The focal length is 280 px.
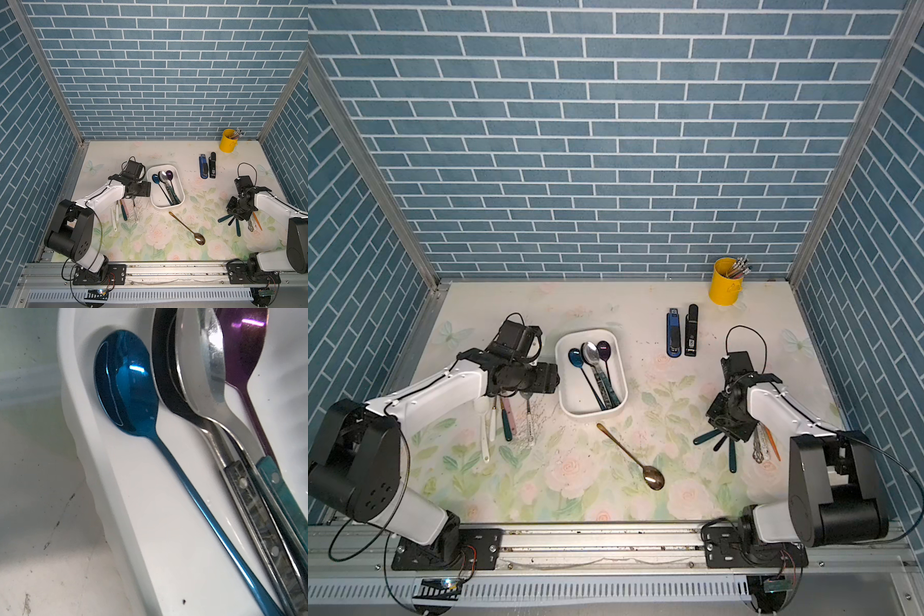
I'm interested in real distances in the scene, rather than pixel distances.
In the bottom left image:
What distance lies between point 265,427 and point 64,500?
14.0cm

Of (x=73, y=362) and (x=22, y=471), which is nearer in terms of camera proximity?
(x=73, y=362)

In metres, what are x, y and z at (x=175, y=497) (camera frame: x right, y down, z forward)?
(0.011, 0.021, 0.180)

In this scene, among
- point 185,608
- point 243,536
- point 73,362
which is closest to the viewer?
point 73,362

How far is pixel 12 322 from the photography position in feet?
0.48

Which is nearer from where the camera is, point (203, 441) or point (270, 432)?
point (203, 441)

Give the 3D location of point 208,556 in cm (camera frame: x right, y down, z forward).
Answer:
(3.1, 5.6, 18.6)

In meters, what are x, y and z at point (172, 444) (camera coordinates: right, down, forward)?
(0.009, -0.010, 0.181)

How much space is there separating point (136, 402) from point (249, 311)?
8.2 cm

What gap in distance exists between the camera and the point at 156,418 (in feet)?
0.58

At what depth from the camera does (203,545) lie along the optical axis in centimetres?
18.5

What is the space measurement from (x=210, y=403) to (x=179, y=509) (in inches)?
2.34

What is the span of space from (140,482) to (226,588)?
84mm

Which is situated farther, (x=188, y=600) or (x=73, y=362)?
(x=188, y=600)

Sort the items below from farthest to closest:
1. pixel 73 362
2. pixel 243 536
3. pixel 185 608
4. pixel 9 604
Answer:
1. pixel 243 536
2. pixel 185 608
3. pixel 9 604
4. pixel 73 362

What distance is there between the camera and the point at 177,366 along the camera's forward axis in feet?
0.51

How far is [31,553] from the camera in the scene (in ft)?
0.46

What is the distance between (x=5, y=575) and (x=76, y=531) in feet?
0.15

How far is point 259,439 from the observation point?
20.4 centimetres

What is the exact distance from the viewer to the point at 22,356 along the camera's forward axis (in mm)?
146

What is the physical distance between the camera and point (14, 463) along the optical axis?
0.14m

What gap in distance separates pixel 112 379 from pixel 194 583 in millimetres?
125

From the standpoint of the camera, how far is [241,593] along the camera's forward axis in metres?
0.19
